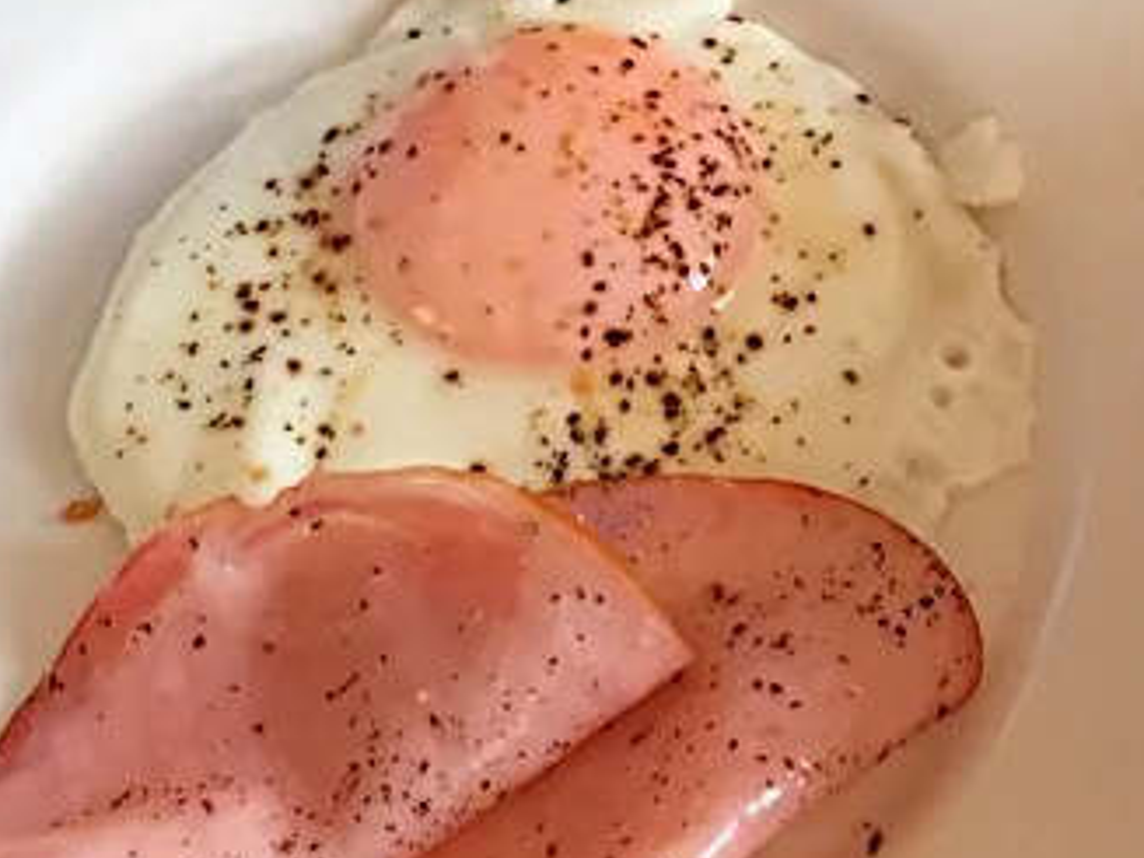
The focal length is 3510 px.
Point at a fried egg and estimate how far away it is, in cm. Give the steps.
Location: (568, 260)
Opposite edges: (113, 288), (995, 246)
Span in pixels = √((995 - 113)² + (288 - 246)²) = 883 px
Real span ≈ 10.8 cm
Distance = focal length · real span / span in pixels = 3510 · 10.8 / 883 = 42.9 cm
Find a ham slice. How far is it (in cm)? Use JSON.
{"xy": [257, 737], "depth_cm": 40.1}
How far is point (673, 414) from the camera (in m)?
0.425
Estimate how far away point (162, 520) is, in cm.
41.7
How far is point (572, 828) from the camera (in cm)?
39.3
